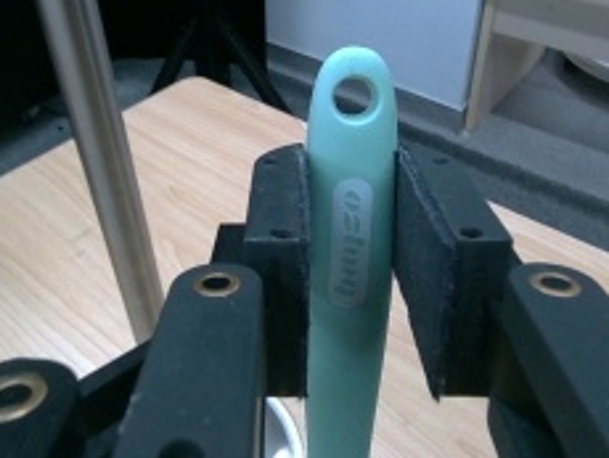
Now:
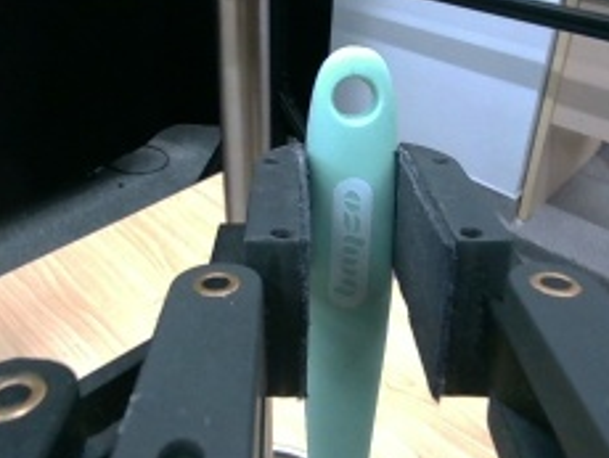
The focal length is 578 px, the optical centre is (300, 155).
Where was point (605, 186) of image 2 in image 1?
[547, 92]
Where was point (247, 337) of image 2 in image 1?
on the gripper
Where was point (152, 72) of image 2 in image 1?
hidden
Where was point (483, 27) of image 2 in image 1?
out of view
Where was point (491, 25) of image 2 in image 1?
out of view
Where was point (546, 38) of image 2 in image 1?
out of view
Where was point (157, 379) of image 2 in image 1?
on the gripper
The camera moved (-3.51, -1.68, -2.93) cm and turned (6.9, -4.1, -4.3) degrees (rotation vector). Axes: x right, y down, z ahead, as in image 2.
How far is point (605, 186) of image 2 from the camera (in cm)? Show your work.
Match in image 1: (547, 92)
Lens distortion: small
With the camera's turn undone = (547, 92) rotated by (-6.9, 4.1, 4.3) degrees = (598, 182)
Parallax in x = 598 − 605 = -7 px, too small to triangulate
Estimated depth ≈ 184.2 cm
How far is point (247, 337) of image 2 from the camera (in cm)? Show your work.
Match in image 1: it moves with the camera, so can't triangulate
Estimated depth ≈ 6.1 cm
